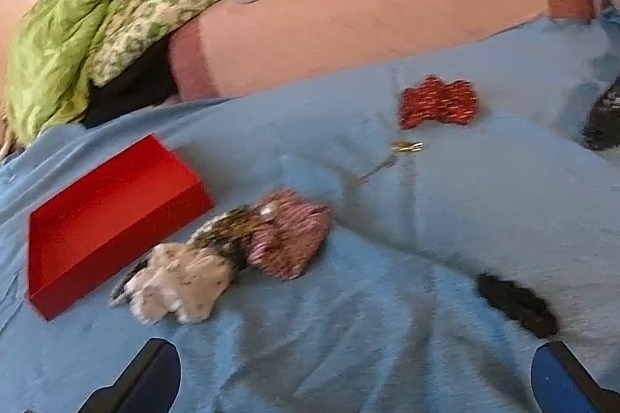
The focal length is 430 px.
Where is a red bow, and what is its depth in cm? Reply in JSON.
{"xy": [440, 99], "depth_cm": 44.3}
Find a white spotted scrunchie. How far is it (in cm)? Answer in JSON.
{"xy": [180, 283], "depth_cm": 30.3}
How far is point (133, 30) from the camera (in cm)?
69.8
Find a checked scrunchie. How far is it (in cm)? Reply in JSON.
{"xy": [291, 238], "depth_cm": 33.7}
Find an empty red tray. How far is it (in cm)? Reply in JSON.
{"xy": [108, 214], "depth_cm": 49.6}
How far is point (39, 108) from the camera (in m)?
0.712
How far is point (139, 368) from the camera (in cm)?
8.7
